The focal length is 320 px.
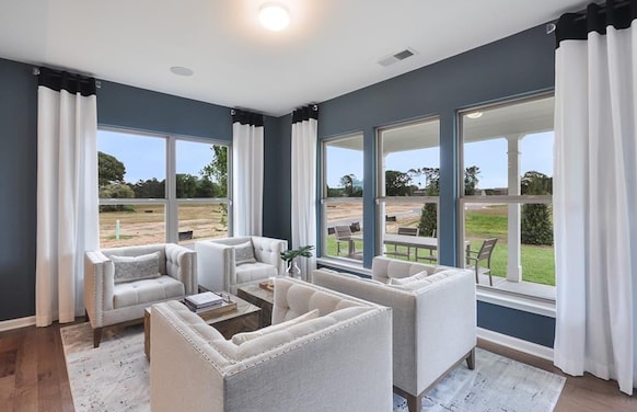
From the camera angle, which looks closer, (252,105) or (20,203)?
(20,203)

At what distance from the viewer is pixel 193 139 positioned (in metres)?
4.64

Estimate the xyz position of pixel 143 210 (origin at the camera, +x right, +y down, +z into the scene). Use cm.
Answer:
(-231, 7, 422)

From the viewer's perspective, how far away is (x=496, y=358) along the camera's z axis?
2.55m

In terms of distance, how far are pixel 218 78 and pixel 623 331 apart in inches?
172

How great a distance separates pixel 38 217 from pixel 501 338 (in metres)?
4.70

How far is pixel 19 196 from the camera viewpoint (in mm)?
3334

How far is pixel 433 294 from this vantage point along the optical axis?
73.8 inches

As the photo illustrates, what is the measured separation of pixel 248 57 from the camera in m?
3.24

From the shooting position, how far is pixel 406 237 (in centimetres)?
386

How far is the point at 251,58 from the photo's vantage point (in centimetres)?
326

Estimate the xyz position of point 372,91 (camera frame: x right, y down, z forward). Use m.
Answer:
(0.69, -1.44, 4.01)

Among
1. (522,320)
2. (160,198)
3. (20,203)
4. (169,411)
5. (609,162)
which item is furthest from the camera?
(160,198)

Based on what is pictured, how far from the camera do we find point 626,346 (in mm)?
2093

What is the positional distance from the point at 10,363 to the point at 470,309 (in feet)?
11.8

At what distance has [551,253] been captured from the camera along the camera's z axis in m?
2.74

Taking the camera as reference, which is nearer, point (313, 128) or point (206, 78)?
point (206, 78)

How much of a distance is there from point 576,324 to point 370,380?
1.91 m

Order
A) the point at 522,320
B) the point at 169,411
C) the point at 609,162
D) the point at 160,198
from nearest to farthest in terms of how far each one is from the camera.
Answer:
the point at 169,411
the point at 609,162
the point at 522,320
the point at 160,198

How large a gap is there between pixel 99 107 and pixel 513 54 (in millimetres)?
4445

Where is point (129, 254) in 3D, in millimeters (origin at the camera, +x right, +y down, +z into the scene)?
(-2102, 546, 3548)

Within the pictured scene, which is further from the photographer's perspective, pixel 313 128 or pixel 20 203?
pixel 313 128

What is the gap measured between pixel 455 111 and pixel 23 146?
14.8 feet
